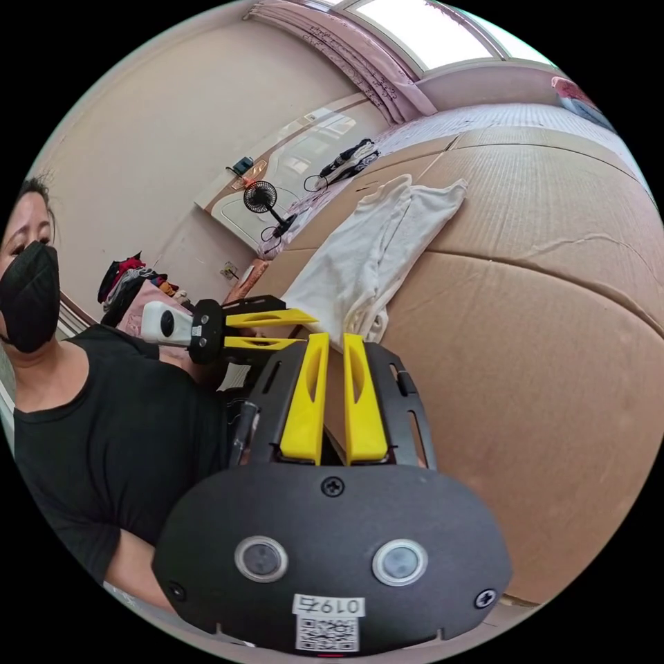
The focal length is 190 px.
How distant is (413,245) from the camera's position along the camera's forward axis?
352 mm

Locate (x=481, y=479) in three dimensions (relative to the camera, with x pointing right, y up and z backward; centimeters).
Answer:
(16.2, -15.3, -13.9)

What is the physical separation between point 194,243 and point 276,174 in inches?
48.79

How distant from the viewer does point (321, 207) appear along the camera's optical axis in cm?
123.9

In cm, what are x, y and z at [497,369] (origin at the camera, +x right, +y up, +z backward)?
(20.2, -3.7, -18.4)

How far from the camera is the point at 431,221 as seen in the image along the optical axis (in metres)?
0.348

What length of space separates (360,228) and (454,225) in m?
0.280

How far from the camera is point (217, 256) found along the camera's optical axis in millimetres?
1954

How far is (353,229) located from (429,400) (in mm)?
534

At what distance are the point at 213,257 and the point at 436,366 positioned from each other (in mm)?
2528

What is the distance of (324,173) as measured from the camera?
150.3 cm

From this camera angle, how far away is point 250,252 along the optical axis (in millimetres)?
2086

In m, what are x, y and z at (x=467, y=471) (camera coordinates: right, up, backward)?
(0.151, -0.148, -0.154)

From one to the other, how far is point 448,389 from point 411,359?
2.91 inches

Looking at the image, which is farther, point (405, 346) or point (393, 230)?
point (393, 230)

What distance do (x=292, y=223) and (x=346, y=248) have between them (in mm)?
1177

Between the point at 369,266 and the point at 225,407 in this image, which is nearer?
the point at 369,266

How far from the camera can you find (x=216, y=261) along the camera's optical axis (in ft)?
6.465

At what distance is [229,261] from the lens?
203.2 centimetres

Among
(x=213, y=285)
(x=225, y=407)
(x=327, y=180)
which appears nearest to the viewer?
(x=225, y=407)

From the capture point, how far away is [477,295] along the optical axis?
241mm

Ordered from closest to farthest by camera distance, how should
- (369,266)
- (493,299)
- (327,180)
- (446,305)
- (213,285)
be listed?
1. (493,299)
2. (446,305)
3. (369,266)
4. (327,180)
5. (213,285)

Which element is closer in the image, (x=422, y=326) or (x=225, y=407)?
(x=422, y=326)
